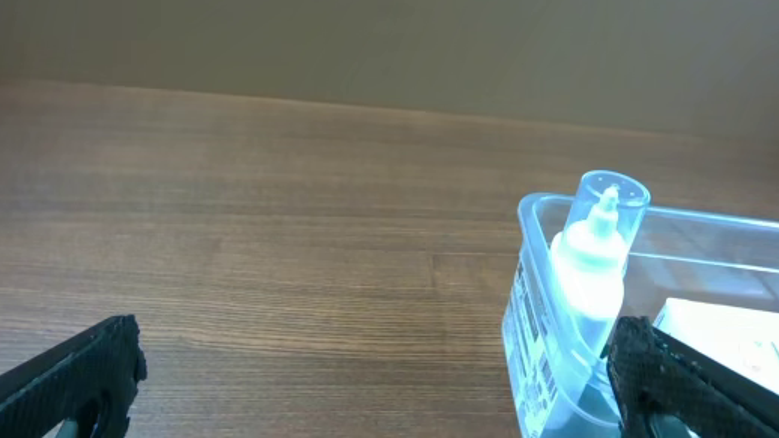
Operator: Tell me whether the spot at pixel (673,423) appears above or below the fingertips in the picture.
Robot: below
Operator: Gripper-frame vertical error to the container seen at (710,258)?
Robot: down: 11.3 centimetres
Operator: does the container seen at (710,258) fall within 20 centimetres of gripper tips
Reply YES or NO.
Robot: NO
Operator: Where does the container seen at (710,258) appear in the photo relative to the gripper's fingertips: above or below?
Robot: above
